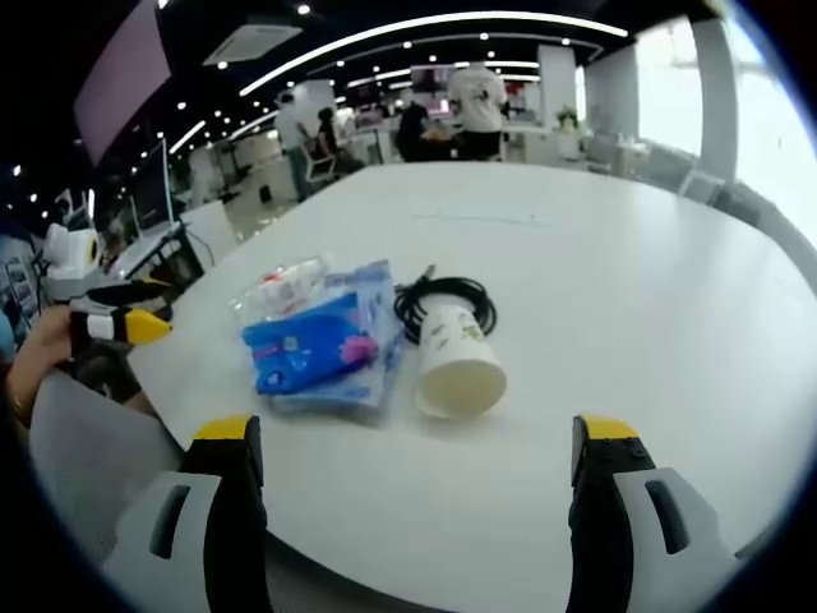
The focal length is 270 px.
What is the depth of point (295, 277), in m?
0.341
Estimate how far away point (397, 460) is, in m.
0.185
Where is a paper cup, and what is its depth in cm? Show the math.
Pixel: (464, 382)
Endpoints: (420, 359), (498, 364)
Size in pixels = √((498 − 420)² + (364 − 359)²) = 78 px
Physical size ≈ 5.5 cm
Distance = focal length × physical size / size in pixels = 270 × 5.5 / 78 = 19.0 cm
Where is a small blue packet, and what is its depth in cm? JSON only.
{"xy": [313, 345], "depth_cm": 25.0}
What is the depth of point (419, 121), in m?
2.125
